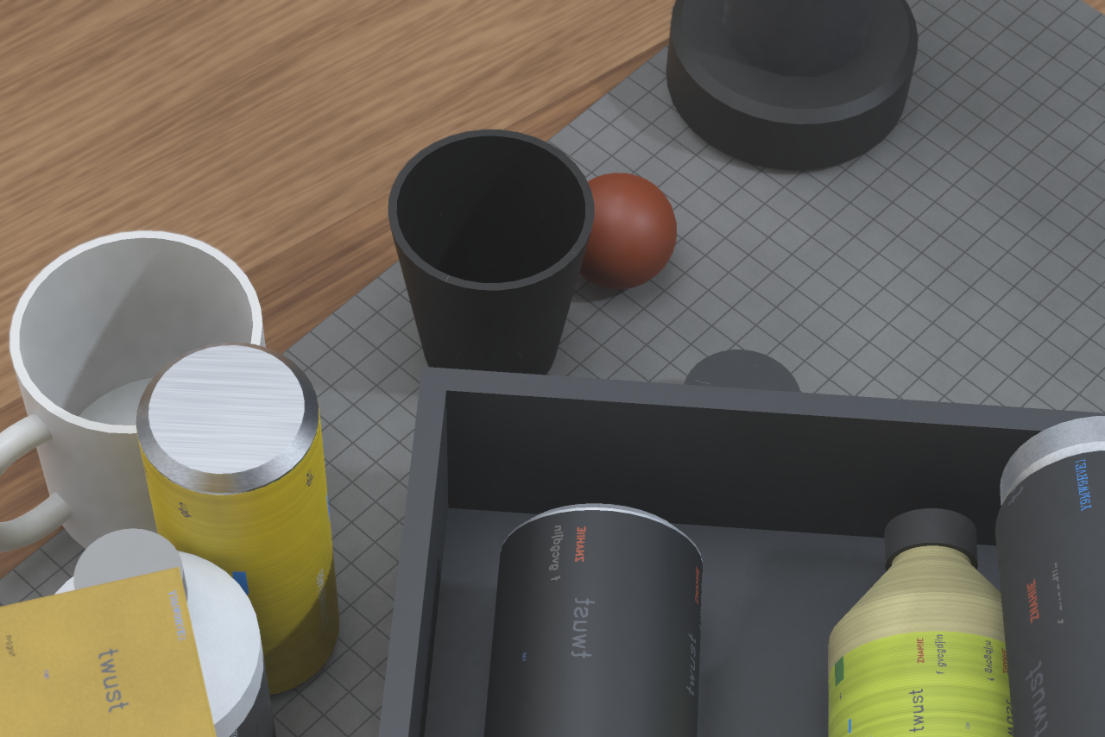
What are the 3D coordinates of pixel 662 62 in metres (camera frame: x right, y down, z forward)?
(0.044, -0.122, 0.951)

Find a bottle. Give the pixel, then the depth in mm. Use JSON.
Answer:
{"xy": [923, 640], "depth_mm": 725}

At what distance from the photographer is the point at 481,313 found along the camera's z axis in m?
0.799

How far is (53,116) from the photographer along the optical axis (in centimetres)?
206.5

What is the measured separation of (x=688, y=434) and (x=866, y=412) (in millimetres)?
58

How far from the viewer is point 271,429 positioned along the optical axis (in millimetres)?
685

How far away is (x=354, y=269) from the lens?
889 mm

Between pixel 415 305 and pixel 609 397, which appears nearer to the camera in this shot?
pixel 609 397

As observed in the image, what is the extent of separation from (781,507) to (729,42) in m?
0.199

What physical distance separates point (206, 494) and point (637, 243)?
233mm

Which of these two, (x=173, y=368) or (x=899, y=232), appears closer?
(x=173, y=368)

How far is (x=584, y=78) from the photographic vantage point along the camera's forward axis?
2107mm

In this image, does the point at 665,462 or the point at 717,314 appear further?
the point at 717,314

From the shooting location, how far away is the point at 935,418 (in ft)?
2.509

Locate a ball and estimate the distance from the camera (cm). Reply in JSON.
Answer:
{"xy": [628, 232], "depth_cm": 85.3}

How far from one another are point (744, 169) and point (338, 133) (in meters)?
1.178

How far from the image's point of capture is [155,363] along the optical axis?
845 mm

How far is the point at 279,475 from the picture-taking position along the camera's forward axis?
68.1cm

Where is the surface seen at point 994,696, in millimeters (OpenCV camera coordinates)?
(133, 99, 716)
